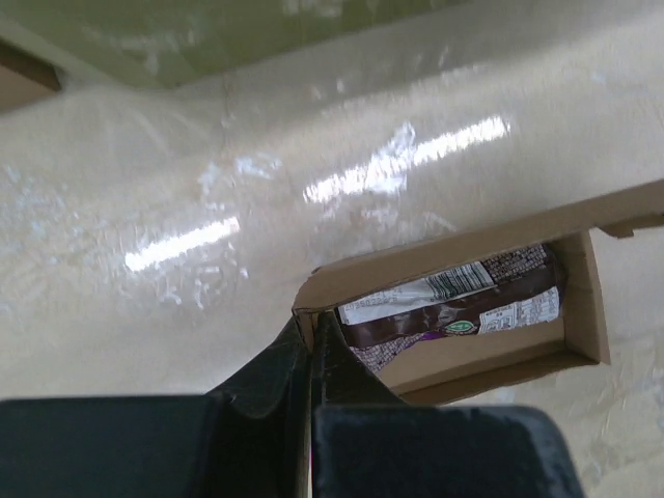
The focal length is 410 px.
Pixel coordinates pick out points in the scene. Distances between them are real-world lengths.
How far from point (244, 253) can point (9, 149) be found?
0.136 meters

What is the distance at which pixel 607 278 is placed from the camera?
0.226 metres

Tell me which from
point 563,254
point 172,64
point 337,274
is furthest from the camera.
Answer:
point 563,254

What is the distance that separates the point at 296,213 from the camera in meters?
0.220

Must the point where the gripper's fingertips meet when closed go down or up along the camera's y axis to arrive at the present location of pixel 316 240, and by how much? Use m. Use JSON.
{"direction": "up", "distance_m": 0.031}

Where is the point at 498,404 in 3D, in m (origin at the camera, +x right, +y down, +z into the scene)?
(0.092, 0.087, 0.230)

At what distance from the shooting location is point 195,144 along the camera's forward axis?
0.216m

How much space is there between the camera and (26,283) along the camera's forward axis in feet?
0.717

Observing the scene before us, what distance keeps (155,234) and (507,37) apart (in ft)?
0.716

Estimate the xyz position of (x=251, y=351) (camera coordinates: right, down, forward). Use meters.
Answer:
(-0.048, 0.055, 0.224)

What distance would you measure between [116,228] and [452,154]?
0.187 meters

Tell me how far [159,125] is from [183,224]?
54 mm

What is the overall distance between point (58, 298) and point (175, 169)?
9.6 centimetres

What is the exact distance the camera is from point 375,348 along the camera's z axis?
0.645ft

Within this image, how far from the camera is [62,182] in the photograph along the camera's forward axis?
0.215m

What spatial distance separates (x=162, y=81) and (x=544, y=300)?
0.211m

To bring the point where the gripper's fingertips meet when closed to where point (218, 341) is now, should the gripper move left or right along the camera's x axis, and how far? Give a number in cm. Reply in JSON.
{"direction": "left", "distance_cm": 5.8}

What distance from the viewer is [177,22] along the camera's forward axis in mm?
134

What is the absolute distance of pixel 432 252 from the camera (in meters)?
0.118

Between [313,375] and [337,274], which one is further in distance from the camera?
[337,274]

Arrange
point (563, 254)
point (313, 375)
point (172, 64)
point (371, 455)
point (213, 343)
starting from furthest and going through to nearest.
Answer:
point (213, 343)
point (563, 254)
point (172, 64)
point (313, 375)
point (371, 455)

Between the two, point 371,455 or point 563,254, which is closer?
point 371,455

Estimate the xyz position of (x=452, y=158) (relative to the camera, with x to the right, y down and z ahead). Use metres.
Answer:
(0.062, -0.051, 0.219)

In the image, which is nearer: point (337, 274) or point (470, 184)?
point (337, 274)

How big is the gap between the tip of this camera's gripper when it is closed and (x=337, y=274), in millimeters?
37

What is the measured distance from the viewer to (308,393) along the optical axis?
0.081 meters

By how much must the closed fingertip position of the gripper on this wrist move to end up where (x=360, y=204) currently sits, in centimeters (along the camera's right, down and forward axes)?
(2.0, -5.0, 7.2)
